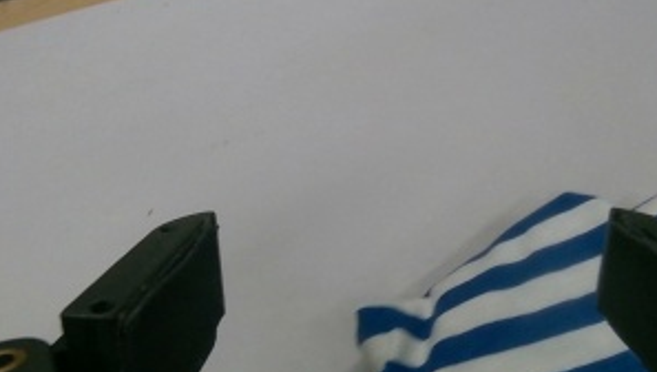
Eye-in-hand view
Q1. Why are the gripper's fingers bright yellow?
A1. The gripper's fingers aren't yellow; they are black.

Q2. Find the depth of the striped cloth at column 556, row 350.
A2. 154 mm

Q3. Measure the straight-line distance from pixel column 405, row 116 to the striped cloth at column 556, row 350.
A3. 133 mm

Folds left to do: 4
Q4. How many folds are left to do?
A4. There are 4 folds left to do.

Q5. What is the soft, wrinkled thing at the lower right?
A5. A piece of fabric.

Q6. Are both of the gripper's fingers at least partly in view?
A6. Yes, both fingers are partly in view.

